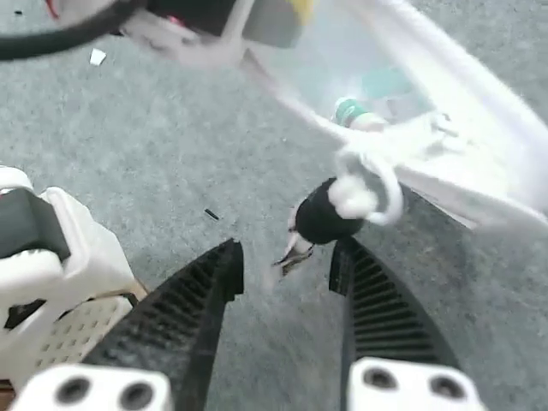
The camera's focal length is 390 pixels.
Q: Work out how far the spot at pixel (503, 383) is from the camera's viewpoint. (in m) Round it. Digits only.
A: 0.25
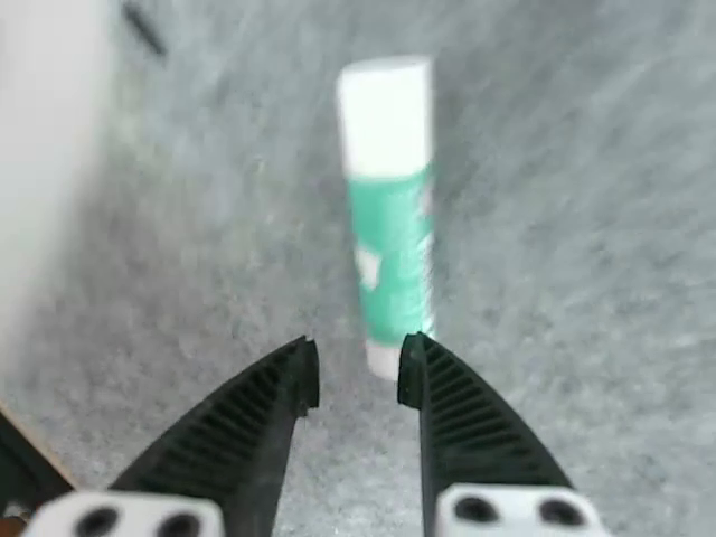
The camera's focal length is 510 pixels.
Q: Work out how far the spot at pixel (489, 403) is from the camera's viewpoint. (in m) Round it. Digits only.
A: 0.10
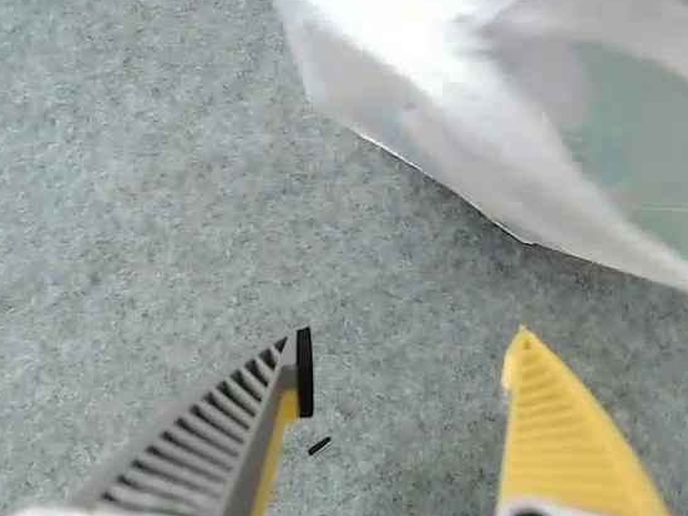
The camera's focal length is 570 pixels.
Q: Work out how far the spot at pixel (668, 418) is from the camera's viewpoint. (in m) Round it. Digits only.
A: 0.28
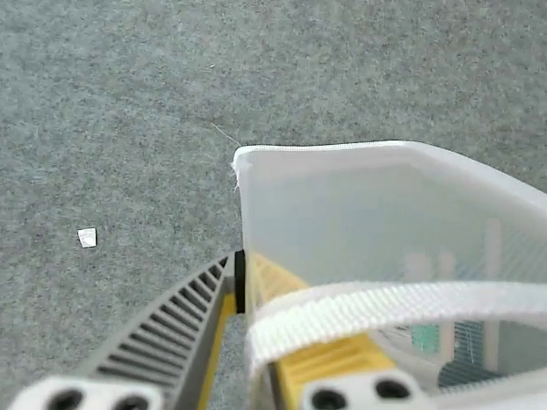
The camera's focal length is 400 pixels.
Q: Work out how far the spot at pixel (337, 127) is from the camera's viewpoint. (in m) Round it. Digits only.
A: 0.34
